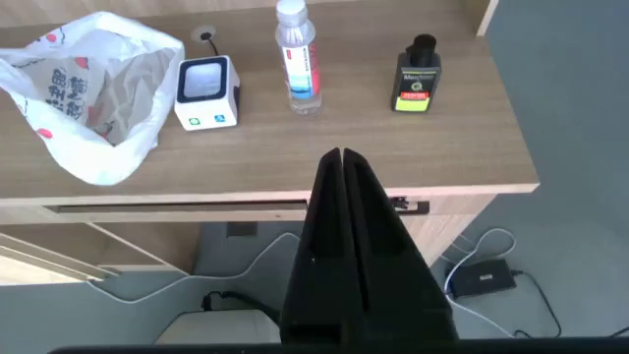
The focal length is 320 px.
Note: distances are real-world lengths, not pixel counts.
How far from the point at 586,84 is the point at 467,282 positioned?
126.5 centimetres

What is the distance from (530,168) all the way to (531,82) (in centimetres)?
143.3

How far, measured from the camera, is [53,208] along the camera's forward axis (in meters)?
0.631

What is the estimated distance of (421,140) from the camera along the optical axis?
53.2 cm

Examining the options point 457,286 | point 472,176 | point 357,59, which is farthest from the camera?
point 457,286

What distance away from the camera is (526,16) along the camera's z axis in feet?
6.019

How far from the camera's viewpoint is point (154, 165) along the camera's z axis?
21.49 inches

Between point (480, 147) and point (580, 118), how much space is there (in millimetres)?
1405

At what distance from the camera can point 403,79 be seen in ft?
1.577

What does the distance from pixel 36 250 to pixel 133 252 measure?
262mm

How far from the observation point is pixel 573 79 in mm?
1597

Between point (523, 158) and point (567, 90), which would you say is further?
point (567, 90)

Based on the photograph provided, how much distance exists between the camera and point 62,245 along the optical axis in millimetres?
961

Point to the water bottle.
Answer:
[298,57]

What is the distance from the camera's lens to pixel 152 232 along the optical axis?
3.191 feet

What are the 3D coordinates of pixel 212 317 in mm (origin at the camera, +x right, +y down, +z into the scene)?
(-285, 400, 903)

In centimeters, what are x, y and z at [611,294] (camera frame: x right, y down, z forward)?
(105.8, 41.9, 112.5)
